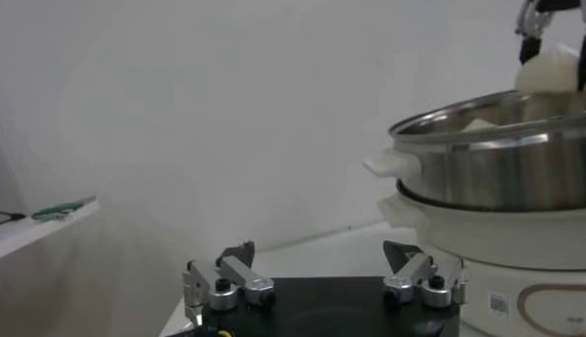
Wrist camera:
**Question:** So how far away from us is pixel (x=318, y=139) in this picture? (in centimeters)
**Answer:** 66.6

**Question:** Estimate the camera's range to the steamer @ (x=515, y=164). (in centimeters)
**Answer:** 24.6

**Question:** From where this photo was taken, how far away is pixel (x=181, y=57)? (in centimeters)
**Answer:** 64.0

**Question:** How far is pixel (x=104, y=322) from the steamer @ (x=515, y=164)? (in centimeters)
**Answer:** 86.8

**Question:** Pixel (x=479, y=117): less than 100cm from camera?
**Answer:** Yes

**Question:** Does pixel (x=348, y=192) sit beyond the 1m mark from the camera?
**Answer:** No

